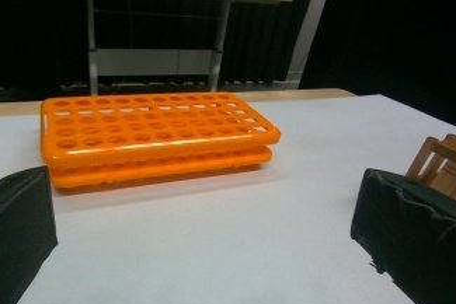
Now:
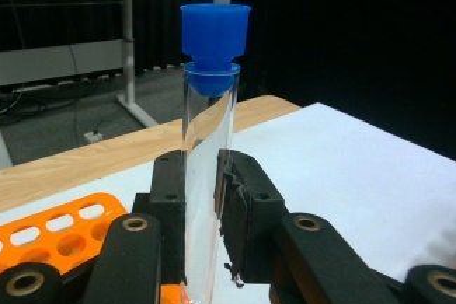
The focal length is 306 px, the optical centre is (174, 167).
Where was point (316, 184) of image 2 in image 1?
[360, 130]
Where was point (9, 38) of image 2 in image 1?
[120, 40]
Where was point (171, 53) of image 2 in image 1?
[252, 70]
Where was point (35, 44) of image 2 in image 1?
[140, 47]
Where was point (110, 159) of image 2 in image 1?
hidden
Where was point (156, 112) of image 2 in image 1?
hidden
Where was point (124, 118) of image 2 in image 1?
hidden
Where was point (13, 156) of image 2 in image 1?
hidden
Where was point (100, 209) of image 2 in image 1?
hidden
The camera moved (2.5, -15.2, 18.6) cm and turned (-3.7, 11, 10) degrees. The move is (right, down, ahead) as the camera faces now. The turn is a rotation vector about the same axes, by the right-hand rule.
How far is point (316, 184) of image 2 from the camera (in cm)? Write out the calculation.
Match in image 1: (360, 130)
Lens distortion: small
Without the rotation = (360, 130) rotated by (3.7, -11, -10) degrees = (279, 89)
Disparity in y = 89 - 184 = -95 px
Pixels from centre = 89 - 167 = -78 px
Depth = (focal length * move down - pixels from centre * move ahead) / disparity = (306 * (-15.2) - (-78) * 18.6) / (-95) = (-4651.2 - (-1450.8)) / (-95) = -3200.4 / (-95) = 33.7 cm
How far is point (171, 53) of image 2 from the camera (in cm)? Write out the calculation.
Match in image 1: (252, 70)
Lens distortion: small
Without the rotation = (252, 70) rotated by (3.7, -11, -10) degrees = (173, 43)
Disparity in y = 43 - 53 = -10 px
Pixels from centre = 43 - 167 = -124 px
Depth = (focal length * move down - pixels from centre * move ahead) / disparity = (306 * (-15.2) - (-124) * 18.6) / (-10) = (-4651.2 - (-2306.4)) / (-10) = -2344.8 / (-10) = 234.5 cm
